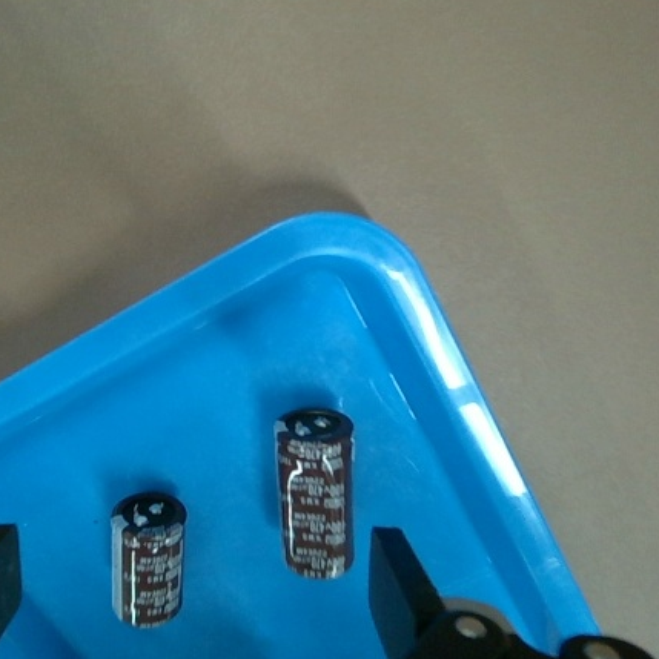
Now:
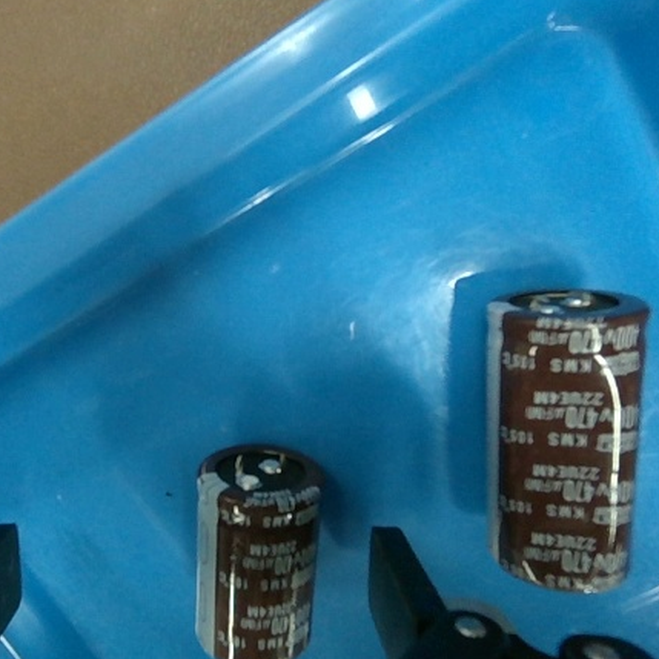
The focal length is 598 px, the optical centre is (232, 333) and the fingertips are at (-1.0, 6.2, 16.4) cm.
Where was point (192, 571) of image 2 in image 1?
[109, 569]
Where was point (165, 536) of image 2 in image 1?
[93, 548]
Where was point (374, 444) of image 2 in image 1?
[217, 491]
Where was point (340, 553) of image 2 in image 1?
[201, 555]
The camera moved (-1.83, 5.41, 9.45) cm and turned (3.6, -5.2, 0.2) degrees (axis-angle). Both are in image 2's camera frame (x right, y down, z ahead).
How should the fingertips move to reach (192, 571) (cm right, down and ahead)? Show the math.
Match in image 1: (109, 569)
Lens distortion: small
Without the rotation = (109, 569) rotated by (-3.6, 5.2, -0.2) degrees = (163, 610)
Shift in y = 610 - 571 = 39 px
Pixels from centre = 610 - 333 = 277 px
Depth = (focal length × move down - pixels from centre × move ahead) / shift = (598 × 5.41 - 277 × 9.45) / 39 = (3235.18 - 2617.65) / 39 = 617.53 / 39 = 15.8 cm
Right of the camera = (x - centre x) × depth / focal length = (192 - 232) × 15.8 / 598 = -1.1 cm
Down from the camera = (y - centre y) × depth / focal length = (571 - 333) × 15.8 / 598 = 6.3 cm
Offset = (right, down, depth) - fingertips = (-1.1, 6.3, 15.8) - (-1.0, 6.2, 16.4) = (-0.1, 0.1, -0.6) cm
Between the fingers? yes
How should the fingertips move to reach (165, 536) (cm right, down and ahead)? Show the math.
Match in image 1: (93, 548)
Lens distortion: small
Without the rotation = (93, 548) rotated by (-3.6, 5.2, -0.2) degrees = (147, 588)
Shift in y = 588 - 536 = 52 px
Pixels from centre = 588 - 333 = 255 px
Depth = (focal length × move down - pixels from centre × move ahead) / shift = (598 × 5.41 - 255 × 9.45) / 52 = (3235.18 - 2409.75) / 52 = 825.43 / 52 = 15.9 cm
Right of the camera = (x - centre x) × depth / focal length = (165 - 232) × 15.9 / 598 = -1.8 cm
Down from the camera = (y - centre y) × depth / focal length = (536 - 333) × 15.9 / 598 = 5.4 cm
Offset = (right, down, depth) - fingertips = (-1.8, 5.4, 15.9) - (-1.0, 6.2, 16.4) = (-0.8, -0.8, -0.5) cm
Between the fingers? yes
